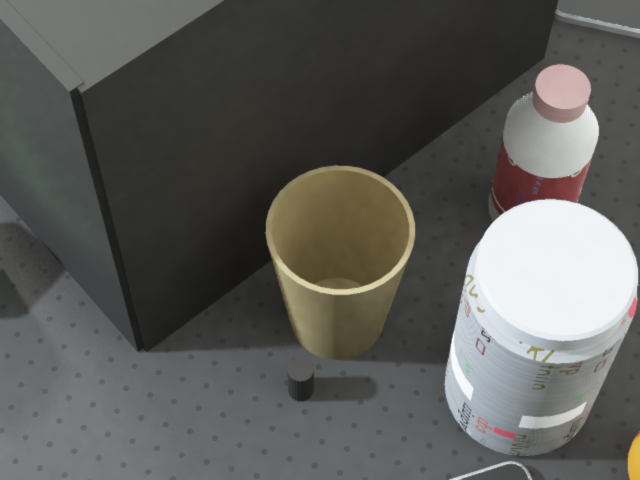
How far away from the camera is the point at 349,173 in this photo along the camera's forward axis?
73.1cm

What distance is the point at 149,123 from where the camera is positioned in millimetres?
621

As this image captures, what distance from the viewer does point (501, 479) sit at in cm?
74.5

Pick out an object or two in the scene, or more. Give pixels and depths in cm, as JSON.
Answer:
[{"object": "jar", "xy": [539, 325], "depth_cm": 63.4}, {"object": "cup", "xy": [339, 251], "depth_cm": 79.0}]

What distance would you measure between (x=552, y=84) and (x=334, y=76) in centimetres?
12.1

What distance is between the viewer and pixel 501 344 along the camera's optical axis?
0.651 m

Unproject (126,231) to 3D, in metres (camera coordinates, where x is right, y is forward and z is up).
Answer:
(-0.097, 0.675, 0.004)

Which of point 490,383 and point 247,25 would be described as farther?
point 490,383

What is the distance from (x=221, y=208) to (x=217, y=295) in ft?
0.296

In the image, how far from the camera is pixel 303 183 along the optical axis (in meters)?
0.730

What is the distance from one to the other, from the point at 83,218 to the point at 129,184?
0.190 ft

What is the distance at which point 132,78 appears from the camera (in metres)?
0.586

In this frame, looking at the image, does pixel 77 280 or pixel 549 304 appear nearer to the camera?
pixel 549 304

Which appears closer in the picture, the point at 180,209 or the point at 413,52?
the point at 180,209

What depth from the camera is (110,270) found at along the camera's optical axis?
716 millimetres

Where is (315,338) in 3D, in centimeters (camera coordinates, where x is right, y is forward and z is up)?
(-0.3, 76.3, -5.6)

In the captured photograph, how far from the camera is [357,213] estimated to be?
0.758 meters

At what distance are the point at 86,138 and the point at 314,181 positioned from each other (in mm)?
168
